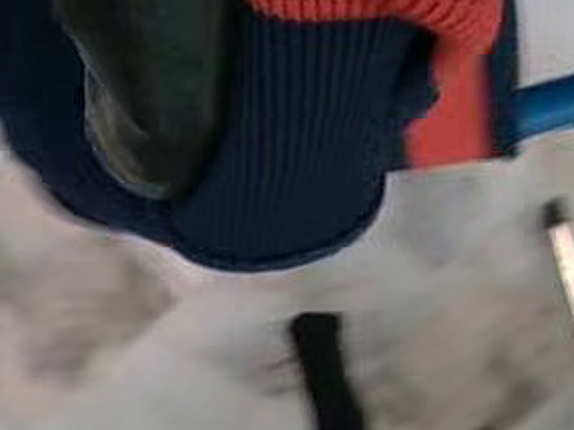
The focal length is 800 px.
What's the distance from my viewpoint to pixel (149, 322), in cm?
100 cm
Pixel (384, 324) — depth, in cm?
108 cm
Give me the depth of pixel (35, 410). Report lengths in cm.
105 cm
